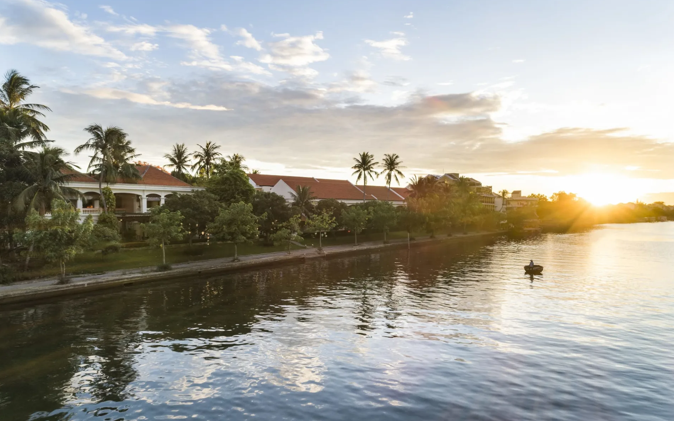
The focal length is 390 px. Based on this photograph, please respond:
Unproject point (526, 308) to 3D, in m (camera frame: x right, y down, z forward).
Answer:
(16.17, 8.36, 33.03)

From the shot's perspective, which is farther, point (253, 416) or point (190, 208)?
point (190, 208)

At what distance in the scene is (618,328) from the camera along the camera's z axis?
2734 cm

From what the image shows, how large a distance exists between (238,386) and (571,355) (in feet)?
61.0

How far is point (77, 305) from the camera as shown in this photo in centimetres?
3342

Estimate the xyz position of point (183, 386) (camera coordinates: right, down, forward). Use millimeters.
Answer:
(-7336, 8408, 18518)

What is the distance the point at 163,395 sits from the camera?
57.8ft

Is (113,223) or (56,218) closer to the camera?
(56,218)

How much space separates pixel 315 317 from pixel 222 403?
44.3 ft

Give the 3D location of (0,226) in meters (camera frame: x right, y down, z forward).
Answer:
(-33.96, 1.61, 39.21)

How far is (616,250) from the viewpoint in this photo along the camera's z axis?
76274 mm

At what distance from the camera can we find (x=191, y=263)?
164ft

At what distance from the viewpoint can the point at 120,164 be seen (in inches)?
2347

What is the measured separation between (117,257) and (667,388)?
51.3 m

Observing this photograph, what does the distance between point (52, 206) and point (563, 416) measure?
44.4m

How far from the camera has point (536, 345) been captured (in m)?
23.8

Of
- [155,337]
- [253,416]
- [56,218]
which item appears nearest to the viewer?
[253,416]

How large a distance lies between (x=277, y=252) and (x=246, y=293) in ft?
76.2

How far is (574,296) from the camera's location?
3755cm

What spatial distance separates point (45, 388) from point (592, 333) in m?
32.0

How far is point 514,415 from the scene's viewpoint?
51.7ft

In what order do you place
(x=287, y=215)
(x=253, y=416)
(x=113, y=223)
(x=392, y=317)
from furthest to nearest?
(x=287, y=215) → (x=113, y=223) → (x=392, y=317) → (x=253, y=416)

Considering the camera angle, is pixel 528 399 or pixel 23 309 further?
pixel 23 309
